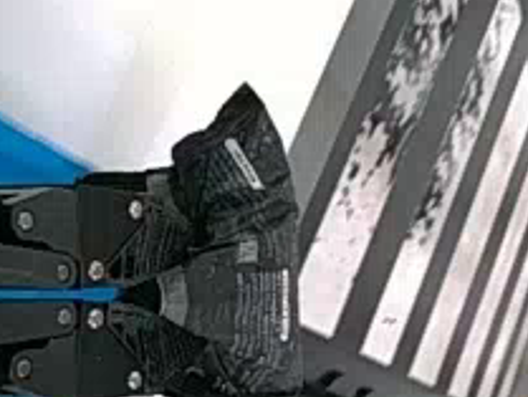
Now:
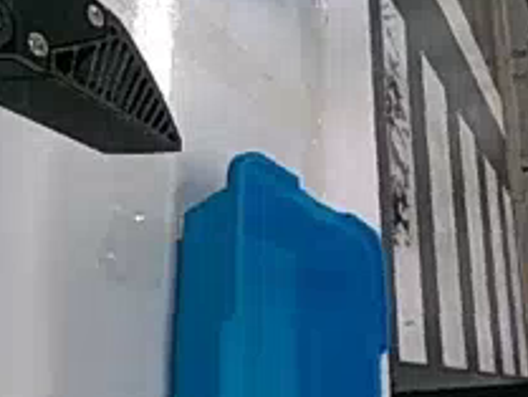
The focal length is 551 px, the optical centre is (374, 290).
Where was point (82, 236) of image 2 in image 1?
out of view
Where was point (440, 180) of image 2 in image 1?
[489, 194]
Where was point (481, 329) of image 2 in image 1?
[467, 356]
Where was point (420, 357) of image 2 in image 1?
[385, 357]
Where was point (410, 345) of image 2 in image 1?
[379, 341]
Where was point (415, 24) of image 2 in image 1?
out of view
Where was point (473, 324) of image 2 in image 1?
[461, 347]
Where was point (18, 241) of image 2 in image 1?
out of view
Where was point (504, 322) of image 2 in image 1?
[497, 357]
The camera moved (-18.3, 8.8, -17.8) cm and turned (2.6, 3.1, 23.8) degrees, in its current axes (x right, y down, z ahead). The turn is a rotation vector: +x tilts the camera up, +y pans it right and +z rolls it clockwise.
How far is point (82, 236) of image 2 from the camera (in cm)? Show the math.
Match in image 1: out of view, so can't triangulate
Depth ≈ 34.0 cm
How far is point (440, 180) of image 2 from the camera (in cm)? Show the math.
Match in image 1: (489, 194)
Lens distortion: small
With the camera's turn undone = (489, 194) rotated by (-2.6, -3.1, -23.8) degrees = (416, 188)
Shift in x = 416 - 440 = -24 px
Pixels from centre = 416 - 374 = 42 px
Depth = (focal length * move right - pixels from centre * move ahead) / shift = (551 * (-18.3) - 42 * (-17.8)) / (-24) = (-10083.3 - (-747.6)) / (-24) = -9335.7 / (-24) = 389.0 cm
